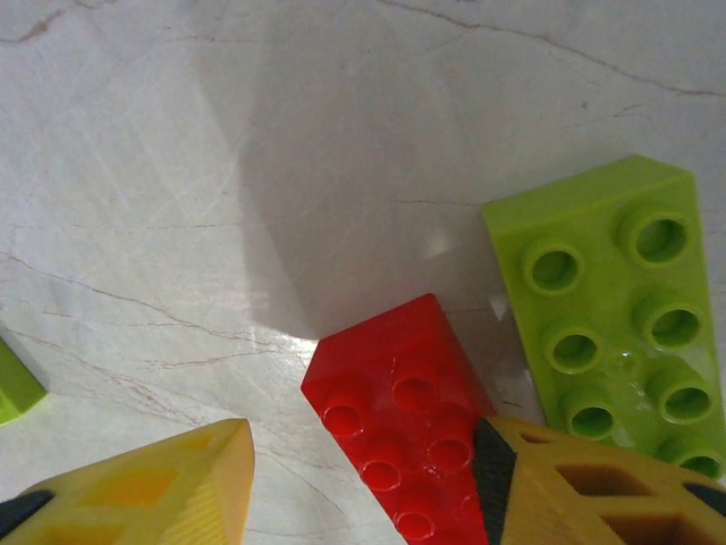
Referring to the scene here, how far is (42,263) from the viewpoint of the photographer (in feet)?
0.374

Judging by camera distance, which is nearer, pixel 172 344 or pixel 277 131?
pixel 277 131

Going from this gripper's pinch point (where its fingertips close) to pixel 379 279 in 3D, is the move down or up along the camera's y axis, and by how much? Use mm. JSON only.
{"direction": "up", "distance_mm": 34}

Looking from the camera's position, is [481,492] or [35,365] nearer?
[481,492]

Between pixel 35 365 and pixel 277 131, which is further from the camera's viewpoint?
pixel 35 365

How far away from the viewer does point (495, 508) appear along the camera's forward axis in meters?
0.082

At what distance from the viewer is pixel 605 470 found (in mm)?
70

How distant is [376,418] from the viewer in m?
0.093

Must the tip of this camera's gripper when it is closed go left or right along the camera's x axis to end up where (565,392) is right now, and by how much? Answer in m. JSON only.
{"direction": "right", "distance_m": 0.038}

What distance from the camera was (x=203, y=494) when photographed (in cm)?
6.5

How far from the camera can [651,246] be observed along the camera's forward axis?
0.074 metres

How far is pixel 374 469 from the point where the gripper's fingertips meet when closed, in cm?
0.9

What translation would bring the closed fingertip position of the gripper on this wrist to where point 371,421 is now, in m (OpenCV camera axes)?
(0.001, -0.004, 0.000)

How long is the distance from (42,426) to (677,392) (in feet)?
0.554

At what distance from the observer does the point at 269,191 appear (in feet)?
0.322

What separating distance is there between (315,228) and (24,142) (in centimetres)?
7.0

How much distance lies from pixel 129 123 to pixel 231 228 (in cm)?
3.1

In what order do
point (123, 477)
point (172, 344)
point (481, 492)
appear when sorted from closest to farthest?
point (123, 477) < point (481, 492) < point (172, 344)

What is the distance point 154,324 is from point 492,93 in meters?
0.097

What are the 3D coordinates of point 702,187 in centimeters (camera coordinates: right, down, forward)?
(6.7, -1.7, 8.6)

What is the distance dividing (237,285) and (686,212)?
0.298ft

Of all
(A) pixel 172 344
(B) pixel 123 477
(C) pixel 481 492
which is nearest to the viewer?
(B) pixel 123 477

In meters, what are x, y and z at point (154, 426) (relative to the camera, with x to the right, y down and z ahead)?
(-0.060, 0.045, 0.131)

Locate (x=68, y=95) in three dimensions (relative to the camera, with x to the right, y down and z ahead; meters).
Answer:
(-0.063, -0.039, 0.096)

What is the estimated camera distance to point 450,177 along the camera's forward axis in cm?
9.2

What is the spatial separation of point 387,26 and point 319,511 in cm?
13.1

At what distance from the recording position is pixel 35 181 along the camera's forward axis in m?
0.105
